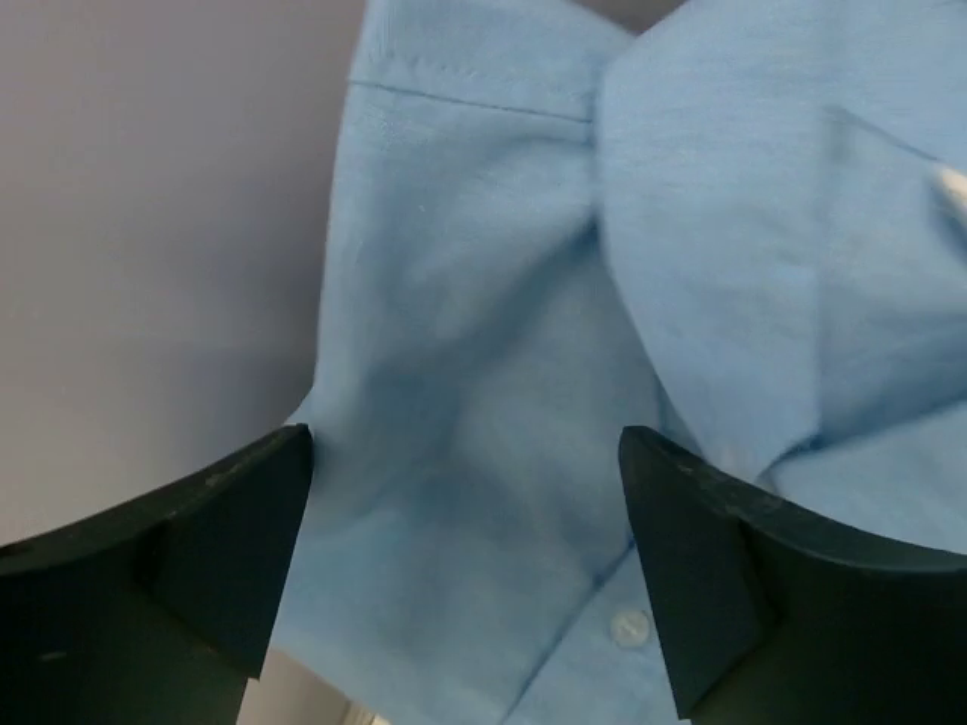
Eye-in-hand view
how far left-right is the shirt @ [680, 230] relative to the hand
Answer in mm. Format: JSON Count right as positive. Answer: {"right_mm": 54}
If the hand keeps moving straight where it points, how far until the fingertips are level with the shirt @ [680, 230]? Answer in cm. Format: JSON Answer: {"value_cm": 3.9}
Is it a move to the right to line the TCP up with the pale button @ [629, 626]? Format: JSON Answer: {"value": true}
